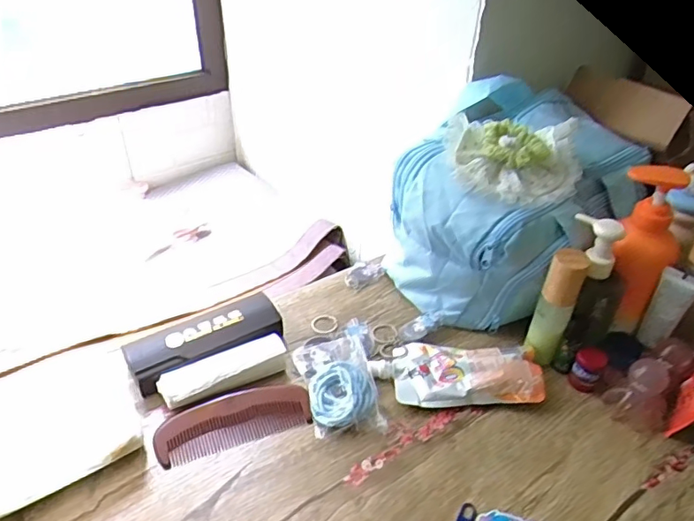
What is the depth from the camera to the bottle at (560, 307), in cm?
55.9
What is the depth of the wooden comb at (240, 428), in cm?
52.1
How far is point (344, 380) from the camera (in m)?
0.544
